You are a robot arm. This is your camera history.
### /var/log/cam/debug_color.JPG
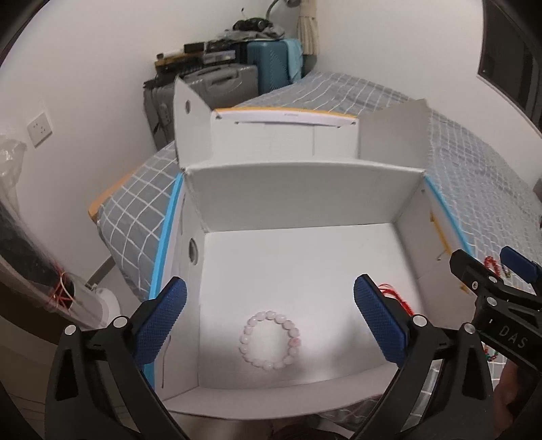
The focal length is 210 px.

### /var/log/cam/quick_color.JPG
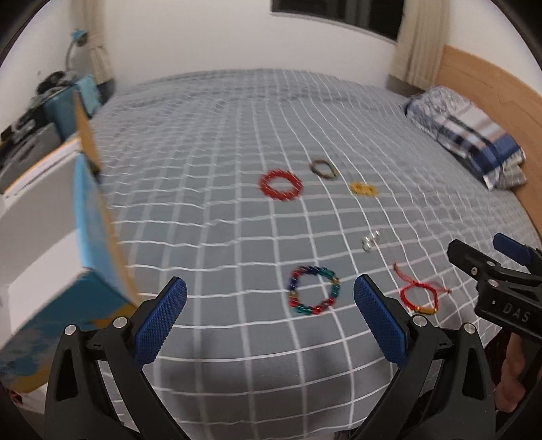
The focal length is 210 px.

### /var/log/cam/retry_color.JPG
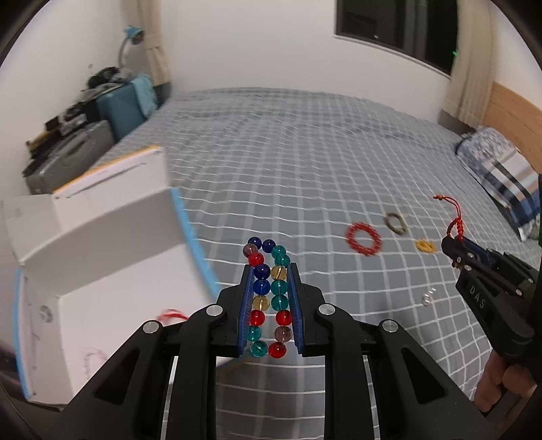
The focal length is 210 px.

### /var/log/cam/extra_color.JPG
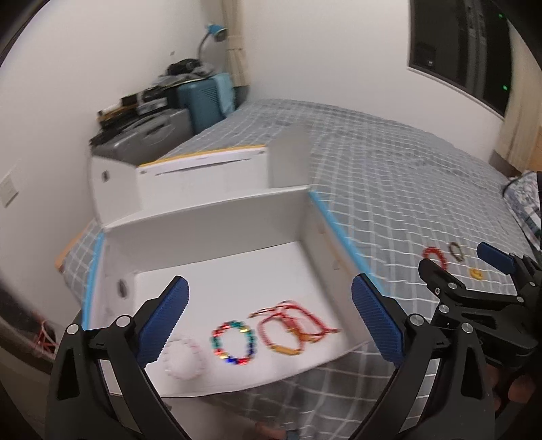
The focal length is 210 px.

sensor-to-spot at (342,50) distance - 81.6 cm
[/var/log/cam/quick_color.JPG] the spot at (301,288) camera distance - 23.4 cm
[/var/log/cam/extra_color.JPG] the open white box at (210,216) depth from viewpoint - 29.9 cm
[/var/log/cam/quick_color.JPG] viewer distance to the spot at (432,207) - 34.9 cm
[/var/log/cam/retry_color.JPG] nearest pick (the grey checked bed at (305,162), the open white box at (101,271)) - the open white box
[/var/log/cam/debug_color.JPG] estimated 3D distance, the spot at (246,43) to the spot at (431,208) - 98.6 cm
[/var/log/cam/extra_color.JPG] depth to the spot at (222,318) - 28.6 cm
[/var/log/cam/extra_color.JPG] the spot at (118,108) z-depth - 62.0 cm
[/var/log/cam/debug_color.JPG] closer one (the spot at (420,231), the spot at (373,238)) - the spot at (420,231)
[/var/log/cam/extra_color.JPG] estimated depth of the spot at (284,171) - 43.2 cm
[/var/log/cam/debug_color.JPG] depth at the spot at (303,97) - 75.2 cm
